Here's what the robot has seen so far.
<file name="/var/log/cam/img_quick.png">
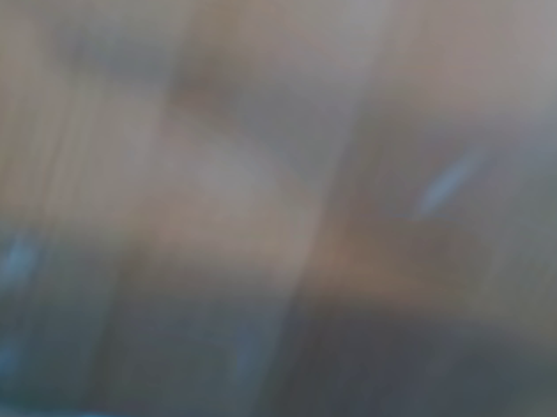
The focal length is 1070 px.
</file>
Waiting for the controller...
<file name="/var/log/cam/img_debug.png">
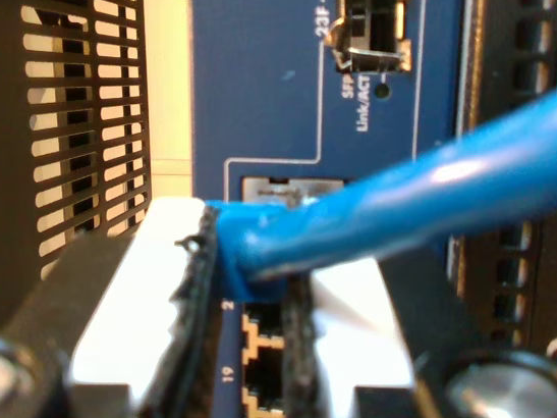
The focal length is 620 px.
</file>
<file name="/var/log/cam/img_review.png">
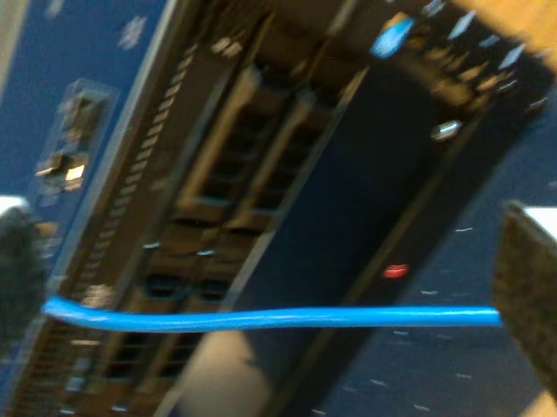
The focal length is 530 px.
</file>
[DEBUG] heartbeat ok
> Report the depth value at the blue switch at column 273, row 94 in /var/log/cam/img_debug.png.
approx. 11.1 cm
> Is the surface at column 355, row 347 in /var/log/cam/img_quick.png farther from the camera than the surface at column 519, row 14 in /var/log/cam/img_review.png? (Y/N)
N
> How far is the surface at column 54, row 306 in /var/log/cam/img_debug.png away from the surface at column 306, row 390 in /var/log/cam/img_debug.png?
approx. 3.4 cm
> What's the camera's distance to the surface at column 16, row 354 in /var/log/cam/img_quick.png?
approx. 28.0 cm
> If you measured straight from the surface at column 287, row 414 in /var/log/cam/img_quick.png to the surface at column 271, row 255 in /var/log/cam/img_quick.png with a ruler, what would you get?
approx. 4.6 cm
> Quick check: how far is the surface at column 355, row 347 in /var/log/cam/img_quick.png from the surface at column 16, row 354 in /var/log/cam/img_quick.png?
approx. 8.9 cm
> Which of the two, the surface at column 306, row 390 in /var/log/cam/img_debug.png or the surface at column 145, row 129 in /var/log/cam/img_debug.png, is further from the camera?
the surface at column 145, row 129 in /var/log/cam/img_debug.png
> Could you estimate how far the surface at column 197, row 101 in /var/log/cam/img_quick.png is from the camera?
approx. 26.1 cm
